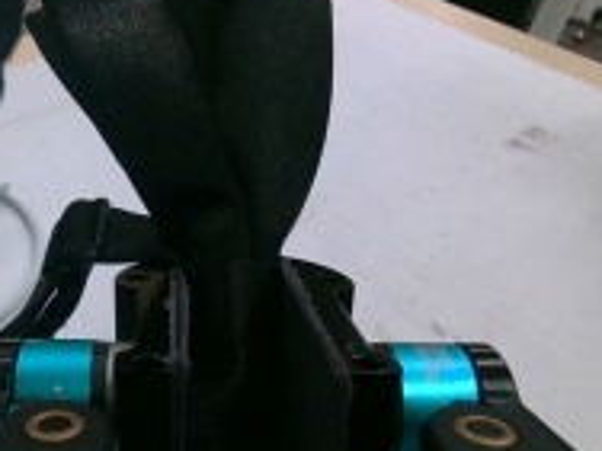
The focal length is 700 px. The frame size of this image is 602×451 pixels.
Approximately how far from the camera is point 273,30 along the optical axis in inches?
4.03

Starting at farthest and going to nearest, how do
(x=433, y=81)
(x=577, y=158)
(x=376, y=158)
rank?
(x=433, y=81) > (x=577, y=158) > (x=376, y=158)

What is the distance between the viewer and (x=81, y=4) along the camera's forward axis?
9.2 cm

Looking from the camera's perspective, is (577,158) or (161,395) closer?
(161,395)

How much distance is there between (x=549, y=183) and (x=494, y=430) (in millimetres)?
461

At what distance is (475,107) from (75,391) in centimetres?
53.9

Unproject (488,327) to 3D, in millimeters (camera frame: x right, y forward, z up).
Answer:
(94, 380, -54)

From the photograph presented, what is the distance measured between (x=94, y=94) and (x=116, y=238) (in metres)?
0.04

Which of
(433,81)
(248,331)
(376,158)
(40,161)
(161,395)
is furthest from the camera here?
(433,81)

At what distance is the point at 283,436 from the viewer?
9.8 centimetres

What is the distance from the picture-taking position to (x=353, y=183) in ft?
1.50

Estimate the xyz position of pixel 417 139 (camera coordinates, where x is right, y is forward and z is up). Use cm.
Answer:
(7.8, 52.1, 6.0)

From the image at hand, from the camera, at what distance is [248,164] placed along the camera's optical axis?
10.3 centimetres

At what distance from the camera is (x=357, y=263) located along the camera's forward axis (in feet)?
1.30

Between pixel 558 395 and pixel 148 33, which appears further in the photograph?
pixel 558 395

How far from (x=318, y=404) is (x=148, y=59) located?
0.167ft

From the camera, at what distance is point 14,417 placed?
0.220 ft

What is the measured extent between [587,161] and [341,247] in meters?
0.24

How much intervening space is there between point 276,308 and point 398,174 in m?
0.38

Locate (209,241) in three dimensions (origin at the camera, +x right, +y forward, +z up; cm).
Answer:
(-1.4, 10.3, -0.2)

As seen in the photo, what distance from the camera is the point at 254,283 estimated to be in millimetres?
106

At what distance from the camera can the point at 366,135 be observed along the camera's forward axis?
0.51 metres

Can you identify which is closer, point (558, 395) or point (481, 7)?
point (558, 395)
